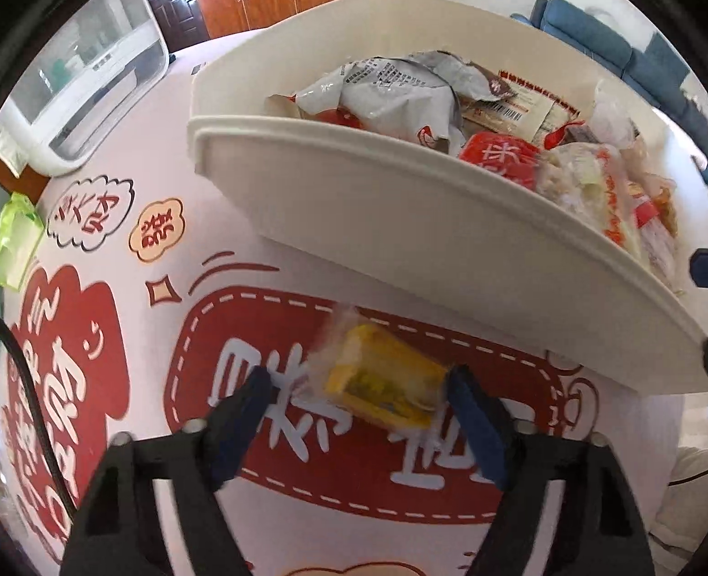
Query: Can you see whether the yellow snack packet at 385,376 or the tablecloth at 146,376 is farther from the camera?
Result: the tablecloth
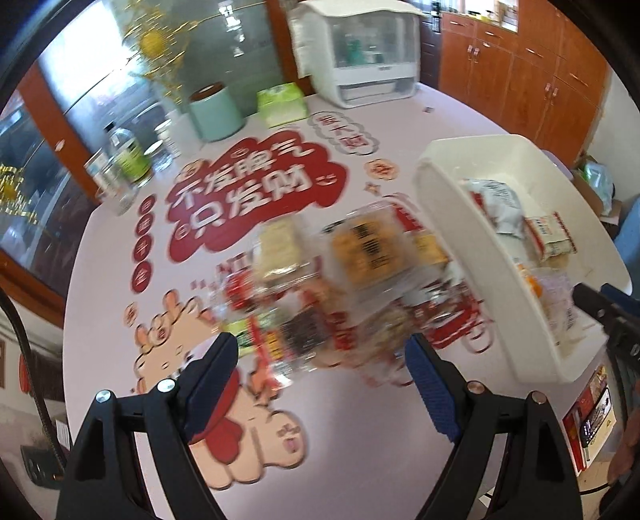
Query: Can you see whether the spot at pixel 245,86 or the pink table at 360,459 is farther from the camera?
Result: the spot at pixel 245,86
